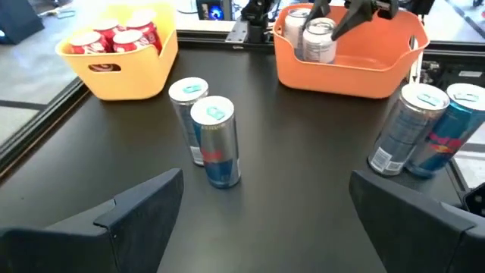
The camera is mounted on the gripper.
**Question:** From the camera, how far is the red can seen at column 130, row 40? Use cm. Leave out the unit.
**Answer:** 45.3

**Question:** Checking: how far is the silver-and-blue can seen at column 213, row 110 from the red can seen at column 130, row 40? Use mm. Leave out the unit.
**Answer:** 280

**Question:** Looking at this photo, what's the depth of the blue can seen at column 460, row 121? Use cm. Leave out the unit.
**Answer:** 28.9

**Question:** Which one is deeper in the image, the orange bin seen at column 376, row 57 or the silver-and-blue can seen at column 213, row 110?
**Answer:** orange bin

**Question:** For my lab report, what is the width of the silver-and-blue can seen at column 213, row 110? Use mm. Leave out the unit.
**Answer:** 47

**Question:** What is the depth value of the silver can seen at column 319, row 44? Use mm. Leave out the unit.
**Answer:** 456

